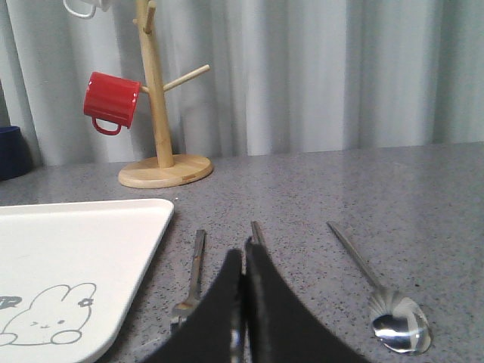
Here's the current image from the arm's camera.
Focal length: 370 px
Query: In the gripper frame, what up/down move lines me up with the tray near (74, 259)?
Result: Down 0.133 metres
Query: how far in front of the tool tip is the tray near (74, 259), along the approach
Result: 0.208 metres
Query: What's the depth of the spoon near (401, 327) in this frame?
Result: 0.240 metres
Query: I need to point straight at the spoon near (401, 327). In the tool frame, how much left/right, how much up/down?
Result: Right 0.100 metres and down 0.106 metres
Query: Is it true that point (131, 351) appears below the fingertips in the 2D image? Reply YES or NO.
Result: YES
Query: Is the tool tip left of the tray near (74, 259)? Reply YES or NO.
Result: NO
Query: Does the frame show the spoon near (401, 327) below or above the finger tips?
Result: Below
